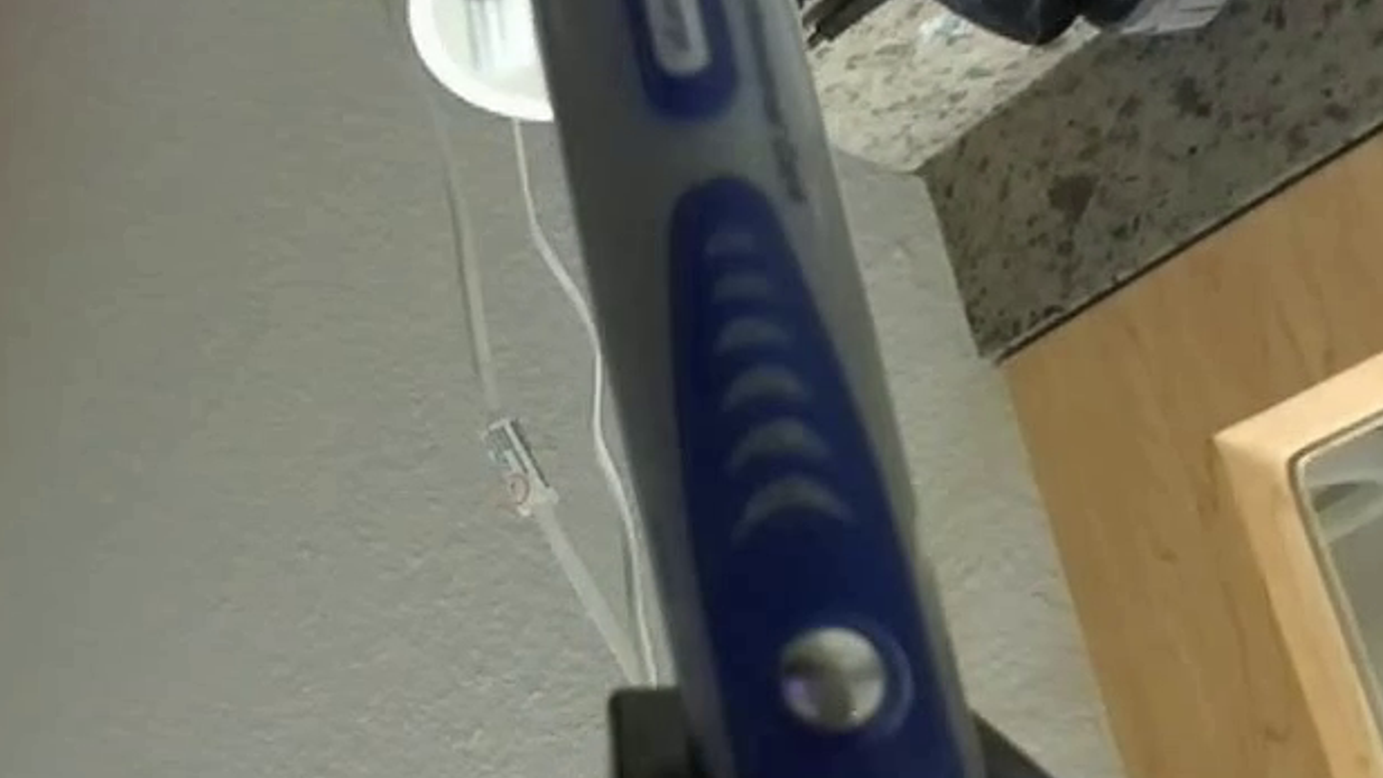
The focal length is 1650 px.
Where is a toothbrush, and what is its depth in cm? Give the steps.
Position in the image: (758, 364)
Edges: (633, 473), (890, 409)
Span in pixels = sqrt((890 - 633)^2 + (473 - 409)^2) = 265 px
Real span ≈ 2.3 cm
Distance from the camera = focal length * real span / span in pixels = 1650 * 2.3 / 265 = 14.3 cm
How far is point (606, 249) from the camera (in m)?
0.155
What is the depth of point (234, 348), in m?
1.023
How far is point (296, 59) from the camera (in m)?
0.995
